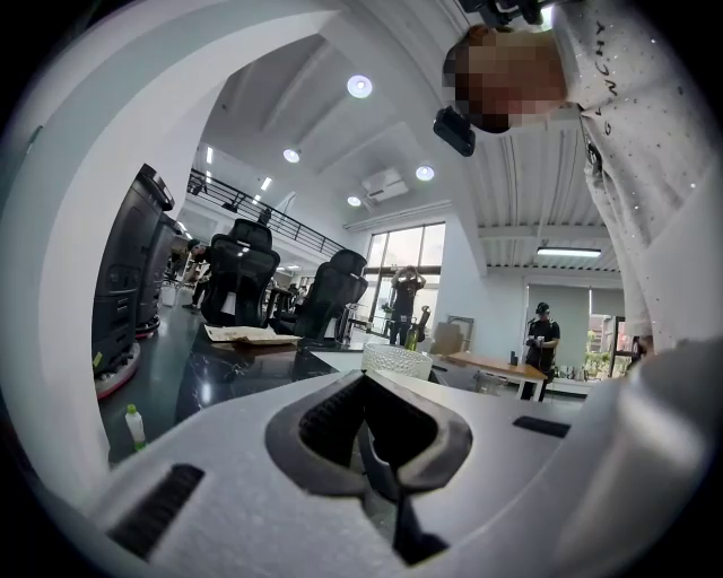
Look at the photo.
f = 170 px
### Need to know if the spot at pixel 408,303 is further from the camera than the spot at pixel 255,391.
Yep.

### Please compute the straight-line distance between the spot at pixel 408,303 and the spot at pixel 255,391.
7.3 feet.

